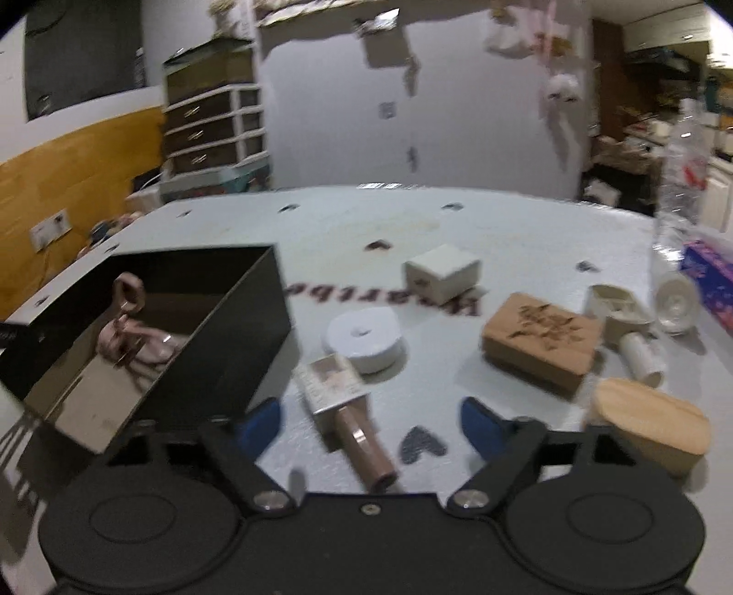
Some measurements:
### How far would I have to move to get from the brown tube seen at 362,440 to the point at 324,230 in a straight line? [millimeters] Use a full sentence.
The point at 324,230 lies at a distance from the brown tube seen at 362,440 of about 327 mm.

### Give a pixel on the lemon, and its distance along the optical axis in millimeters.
I can't answer that: there isn't a lemon in the photo.

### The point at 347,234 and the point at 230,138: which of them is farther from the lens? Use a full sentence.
Between the point at 230,138 and the point at 347,234, the one that lies farther from the camera is the point at 230,138.

